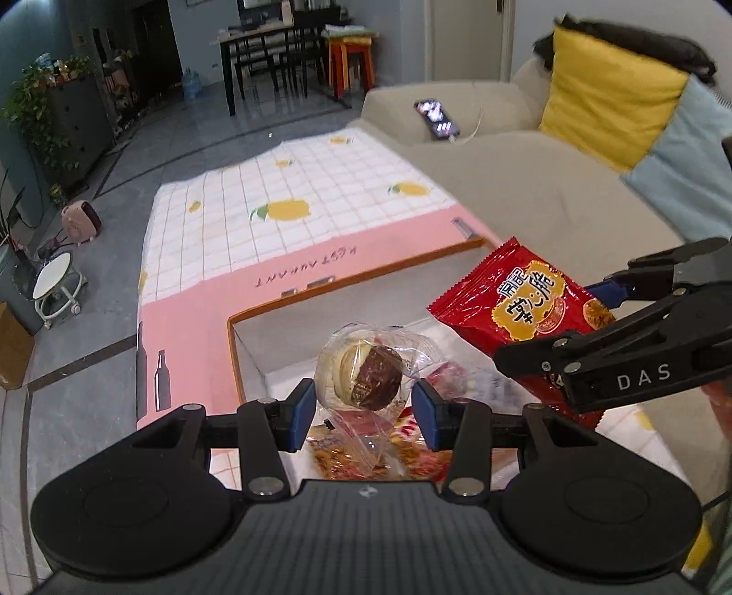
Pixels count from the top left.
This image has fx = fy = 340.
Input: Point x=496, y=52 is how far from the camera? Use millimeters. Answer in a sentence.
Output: In camera coordinates, point x=496, y=52 has a depth of 2097 millimeters.
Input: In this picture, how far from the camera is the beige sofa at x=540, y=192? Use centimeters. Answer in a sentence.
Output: The beige sofa at x=540, y=192 has a depth from the camera of 64.1 centimeters.
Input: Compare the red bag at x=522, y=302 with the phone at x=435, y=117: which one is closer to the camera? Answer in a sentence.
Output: Between the phone at x=435, y=117 and the red bag at x=522, y=302, the nearer to the camera turns out to be the red bag.
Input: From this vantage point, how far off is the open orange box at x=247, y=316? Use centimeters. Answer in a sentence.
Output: The camera is separated from the open orange box at x=247, y=316 by 32.3 centimeters.
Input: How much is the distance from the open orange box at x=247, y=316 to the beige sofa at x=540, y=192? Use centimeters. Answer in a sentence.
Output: The open orange box at x=247, y=316 and the beige sofa at x=540, y=192 sit about 63.9 centimeters from each other.
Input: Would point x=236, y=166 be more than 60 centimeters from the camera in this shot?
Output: yep
